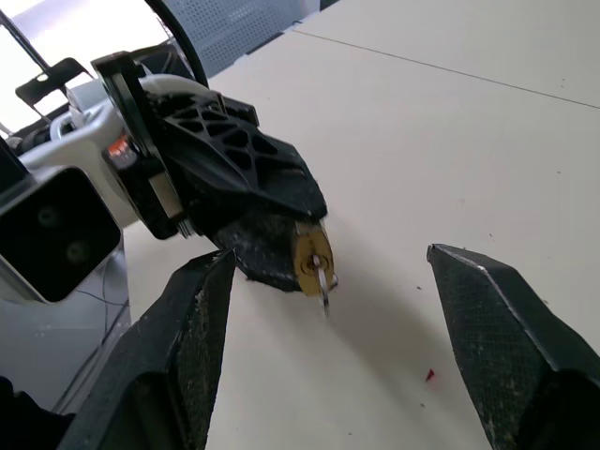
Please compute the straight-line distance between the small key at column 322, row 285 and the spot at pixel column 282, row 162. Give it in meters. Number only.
0.04

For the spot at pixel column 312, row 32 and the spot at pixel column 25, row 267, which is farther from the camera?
spot at pixel column 312, row 32

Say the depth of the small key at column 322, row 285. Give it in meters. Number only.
0.12

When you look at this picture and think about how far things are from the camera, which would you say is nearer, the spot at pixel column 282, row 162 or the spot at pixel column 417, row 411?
spot at pixel column 282, row 162

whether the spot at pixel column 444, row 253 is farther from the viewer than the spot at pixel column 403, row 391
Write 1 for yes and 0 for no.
0

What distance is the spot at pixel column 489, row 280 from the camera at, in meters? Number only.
0.07

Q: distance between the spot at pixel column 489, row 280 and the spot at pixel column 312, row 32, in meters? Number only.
0.67

